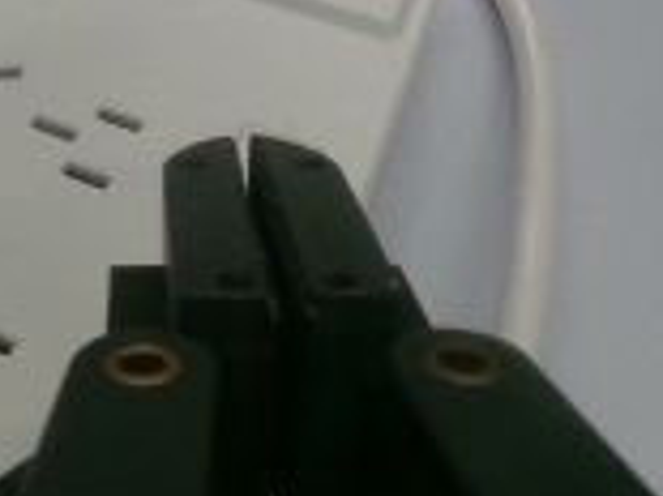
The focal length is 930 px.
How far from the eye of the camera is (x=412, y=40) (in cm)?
17.3

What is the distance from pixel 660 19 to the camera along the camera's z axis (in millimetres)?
224

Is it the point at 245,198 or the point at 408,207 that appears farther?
the point at 408,207

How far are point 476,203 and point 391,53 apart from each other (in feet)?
0.116

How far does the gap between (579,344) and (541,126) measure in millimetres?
40

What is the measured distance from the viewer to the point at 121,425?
0.066m

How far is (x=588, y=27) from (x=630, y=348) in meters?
0.079

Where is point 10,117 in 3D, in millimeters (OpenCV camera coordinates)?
(-53, -22, 148)

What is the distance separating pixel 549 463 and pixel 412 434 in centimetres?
1.0

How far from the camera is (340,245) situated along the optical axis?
8.8 centimetres

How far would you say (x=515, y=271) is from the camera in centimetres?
17.0

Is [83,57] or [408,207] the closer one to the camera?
[83,57]

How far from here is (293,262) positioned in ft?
0.285

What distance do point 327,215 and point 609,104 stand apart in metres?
0.131

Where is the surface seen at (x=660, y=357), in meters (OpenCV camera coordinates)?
(0.055, 0.018, 0.177)

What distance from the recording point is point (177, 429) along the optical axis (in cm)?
6.7

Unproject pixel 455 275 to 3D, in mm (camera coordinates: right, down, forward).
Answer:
(21, 5, 178)

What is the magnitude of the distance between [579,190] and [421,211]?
0.033 meters

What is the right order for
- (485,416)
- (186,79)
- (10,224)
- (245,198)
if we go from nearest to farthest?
(485,416) < (245,198) < (10,224) < (186,79)

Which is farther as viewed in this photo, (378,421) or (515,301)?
(515,301)

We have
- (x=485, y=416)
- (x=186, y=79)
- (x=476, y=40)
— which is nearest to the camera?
(x=485, y=416)

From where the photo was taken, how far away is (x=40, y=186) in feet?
0.466

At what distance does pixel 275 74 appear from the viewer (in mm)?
163
